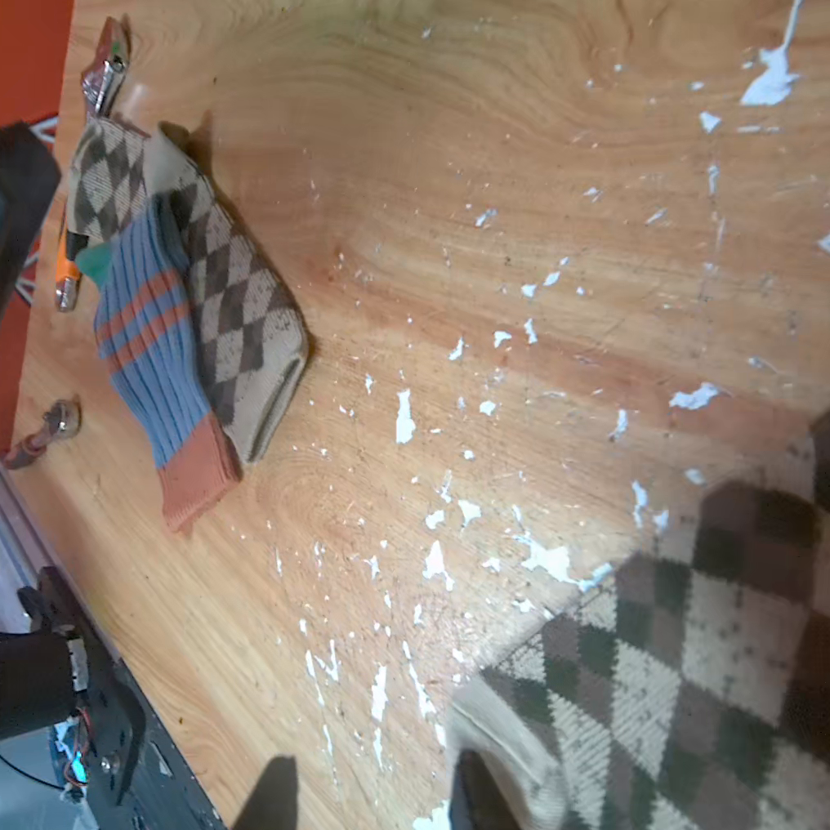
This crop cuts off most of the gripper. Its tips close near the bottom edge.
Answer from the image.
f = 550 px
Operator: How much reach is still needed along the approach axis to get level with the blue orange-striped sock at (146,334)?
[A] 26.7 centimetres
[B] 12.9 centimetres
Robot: [A] 26.7 centimetres
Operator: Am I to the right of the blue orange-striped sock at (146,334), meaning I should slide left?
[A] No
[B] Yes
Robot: [B] Yes
